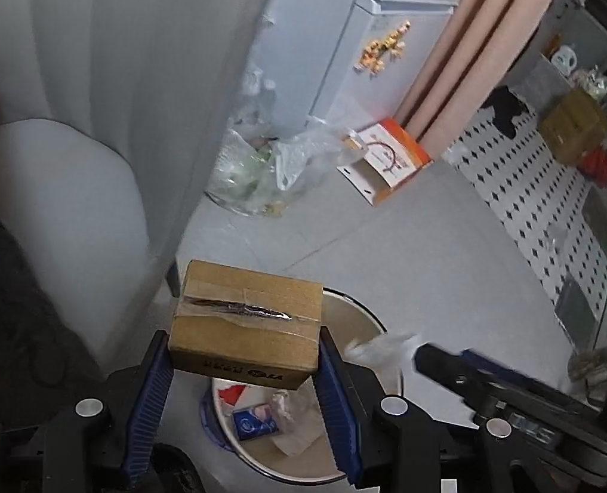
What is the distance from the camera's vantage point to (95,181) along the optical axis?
405 mm

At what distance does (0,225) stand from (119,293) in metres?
0.157

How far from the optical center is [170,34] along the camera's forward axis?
259 mm

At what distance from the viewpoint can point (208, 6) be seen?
21.4 cm

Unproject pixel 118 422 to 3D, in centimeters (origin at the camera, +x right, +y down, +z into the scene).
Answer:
(-4.0, 4.0, 6.7)

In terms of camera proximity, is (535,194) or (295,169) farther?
(535,194)

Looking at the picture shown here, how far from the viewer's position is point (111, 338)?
33.9 cm

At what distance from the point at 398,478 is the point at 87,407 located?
6.9cm

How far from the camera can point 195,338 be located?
10.0 cm

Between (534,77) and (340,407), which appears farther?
(534,77)

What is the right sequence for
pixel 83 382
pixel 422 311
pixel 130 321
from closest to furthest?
pixel 83 382, pixel 130 321, pixel 422 311

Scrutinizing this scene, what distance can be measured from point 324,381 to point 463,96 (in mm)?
1169

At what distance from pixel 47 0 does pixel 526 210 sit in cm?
178.7

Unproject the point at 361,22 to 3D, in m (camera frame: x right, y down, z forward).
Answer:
(0.144, -0.477, 0.684)

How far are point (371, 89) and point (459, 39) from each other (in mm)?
361

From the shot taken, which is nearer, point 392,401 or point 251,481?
point 392,401

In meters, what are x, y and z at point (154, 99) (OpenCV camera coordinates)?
(-0.140, -0.143, 0.314)

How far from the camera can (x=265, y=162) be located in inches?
33.74

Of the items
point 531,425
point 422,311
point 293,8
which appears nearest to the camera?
point 531,425

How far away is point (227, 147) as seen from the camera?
813 mm

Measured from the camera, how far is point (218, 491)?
649mm

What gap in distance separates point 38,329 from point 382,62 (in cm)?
91.6

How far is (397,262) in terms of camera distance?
106.5cm
